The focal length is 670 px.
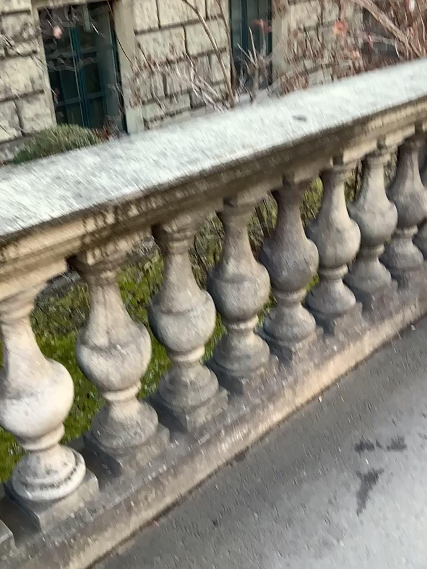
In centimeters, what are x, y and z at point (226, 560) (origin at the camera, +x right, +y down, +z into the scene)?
(3, 76, 185)

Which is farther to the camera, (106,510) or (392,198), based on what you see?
(392,198)

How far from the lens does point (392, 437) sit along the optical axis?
228 centimetres

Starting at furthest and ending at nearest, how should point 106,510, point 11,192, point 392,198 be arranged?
point 392,198
point 106,510
point 11,192

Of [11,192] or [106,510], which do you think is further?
[106,510]

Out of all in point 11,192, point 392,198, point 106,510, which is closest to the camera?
point 11,192

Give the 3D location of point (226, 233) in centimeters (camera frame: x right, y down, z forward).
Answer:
(4, -15, 198)

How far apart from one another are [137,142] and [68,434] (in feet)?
2.59

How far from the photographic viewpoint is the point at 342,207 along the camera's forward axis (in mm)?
2401

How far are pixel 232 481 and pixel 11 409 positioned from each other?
820 millimetres

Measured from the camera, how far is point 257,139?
5.79 ft

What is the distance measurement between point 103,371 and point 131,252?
1.07ft

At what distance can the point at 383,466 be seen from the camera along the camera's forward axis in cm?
216

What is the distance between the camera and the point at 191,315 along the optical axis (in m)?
1.91

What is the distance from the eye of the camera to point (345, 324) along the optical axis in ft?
8.33

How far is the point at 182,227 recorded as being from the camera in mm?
1784

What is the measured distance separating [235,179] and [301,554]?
1042 millimetres

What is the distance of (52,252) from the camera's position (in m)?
1.39

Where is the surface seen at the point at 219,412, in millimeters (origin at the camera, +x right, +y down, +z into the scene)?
(19, 402, 2105)

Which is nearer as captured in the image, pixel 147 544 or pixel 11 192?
pixel 11 192

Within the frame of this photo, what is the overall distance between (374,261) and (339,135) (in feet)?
2.63

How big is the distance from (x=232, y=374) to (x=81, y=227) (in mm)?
933

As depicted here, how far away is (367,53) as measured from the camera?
3.26m
